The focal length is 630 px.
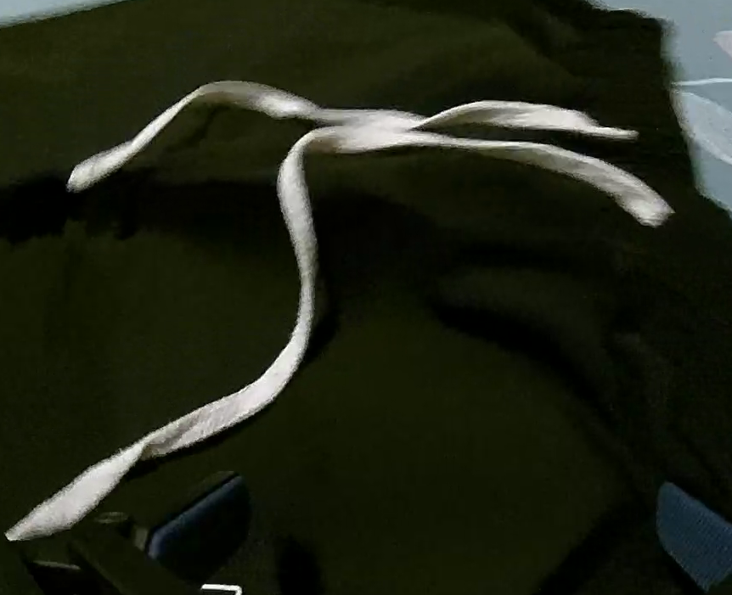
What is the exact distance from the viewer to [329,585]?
149 mm

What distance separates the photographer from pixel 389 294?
19.7cm

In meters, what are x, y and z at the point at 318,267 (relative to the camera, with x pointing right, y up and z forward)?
(-0.015, 0.010, 0.205)

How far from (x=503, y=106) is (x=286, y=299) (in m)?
0.11

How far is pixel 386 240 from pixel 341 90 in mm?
111

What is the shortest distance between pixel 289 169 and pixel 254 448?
0.293 ft

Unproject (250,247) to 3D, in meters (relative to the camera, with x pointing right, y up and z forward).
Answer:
(-0.041, 0.018, 0.222)

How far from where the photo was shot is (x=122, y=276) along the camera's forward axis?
23.4cm

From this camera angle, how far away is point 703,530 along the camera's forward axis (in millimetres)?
91

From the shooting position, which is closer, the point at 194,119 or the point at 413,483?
the point at 413,483

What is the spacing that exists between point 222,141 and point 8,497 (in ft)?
0.53

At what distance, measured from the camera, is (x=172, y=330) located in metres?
0.21

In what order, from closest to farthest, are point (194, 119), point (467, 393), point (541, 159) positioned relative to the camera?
point (467, 393)
point (541, 159)
point (194, 119)

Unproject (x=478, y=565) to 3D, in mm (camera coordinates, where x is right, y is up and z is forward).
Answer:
(26, -66, 144)

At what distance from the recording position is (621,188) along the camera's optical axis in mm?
192

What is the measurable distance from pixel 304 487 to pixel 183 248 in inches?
4.29

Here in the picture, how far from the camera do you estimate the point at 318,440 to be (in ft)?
0.57

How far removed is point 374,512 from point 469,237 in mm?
87

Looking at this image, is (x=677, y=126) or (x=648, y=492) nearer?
(x=648, y=492)

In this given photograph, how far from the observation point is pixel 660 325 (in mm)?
166

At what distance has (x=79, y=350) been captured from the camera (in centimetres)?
21.8

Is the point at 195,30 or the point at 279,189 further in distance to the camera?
the point at 195,30

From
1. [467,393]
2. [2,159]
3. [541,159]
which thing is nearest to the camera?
[467,393]
